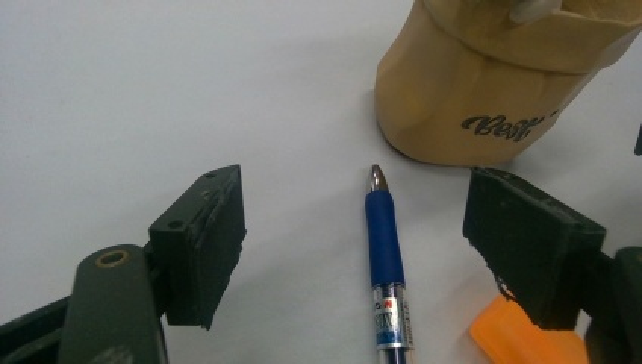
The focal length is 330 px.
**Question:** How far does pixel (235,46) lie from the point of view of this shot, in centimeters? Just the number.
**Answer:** 19

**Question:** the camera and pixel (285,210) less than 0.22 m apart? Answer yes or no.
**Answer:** yes

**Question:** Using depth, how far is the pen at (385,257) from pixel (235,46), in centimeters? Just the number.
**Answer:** 15

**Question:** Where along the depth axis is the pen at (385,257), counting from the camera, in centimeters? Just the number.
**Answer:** 12

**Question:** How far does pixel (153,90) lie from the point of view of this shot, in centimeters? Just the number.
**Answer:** 16

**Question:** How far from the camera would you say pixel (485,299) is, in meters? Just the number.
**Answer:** 0.13

